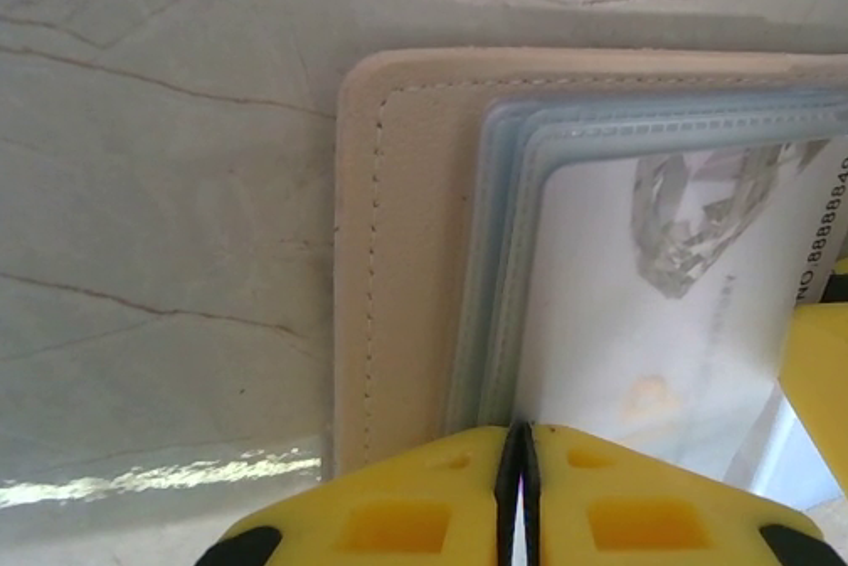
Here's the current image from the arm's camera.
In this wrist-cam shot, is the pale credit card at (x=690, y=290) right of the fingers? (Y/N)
Y
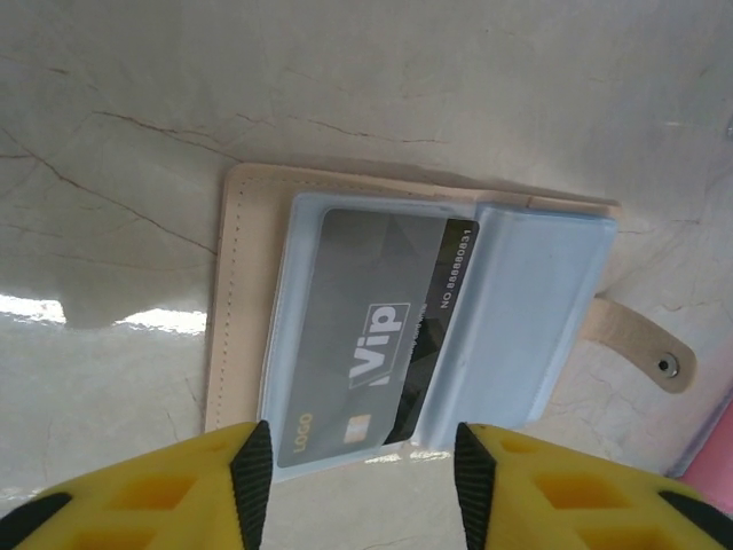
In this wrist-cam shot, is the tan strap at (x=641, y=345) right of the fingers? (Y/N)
Y
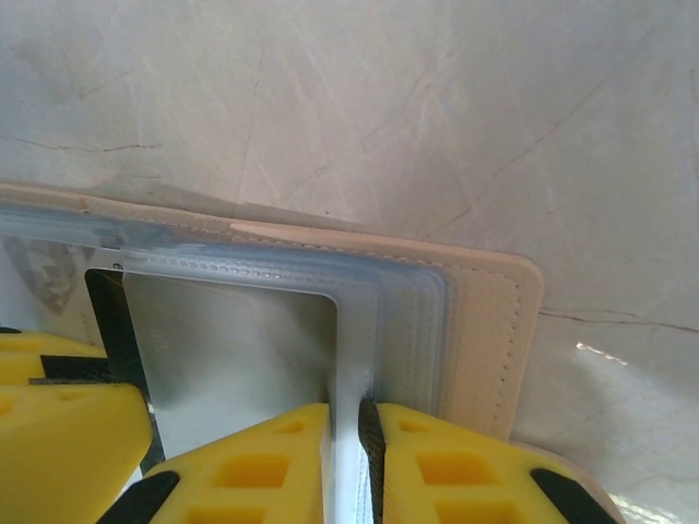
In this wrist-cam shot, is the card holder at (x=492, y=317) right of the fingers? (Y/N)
Y
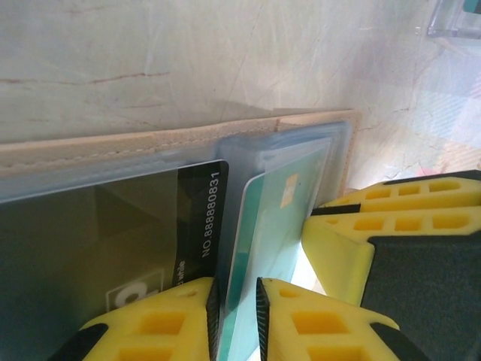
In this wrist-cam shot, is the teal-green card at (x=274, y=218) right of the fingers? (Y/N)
Y
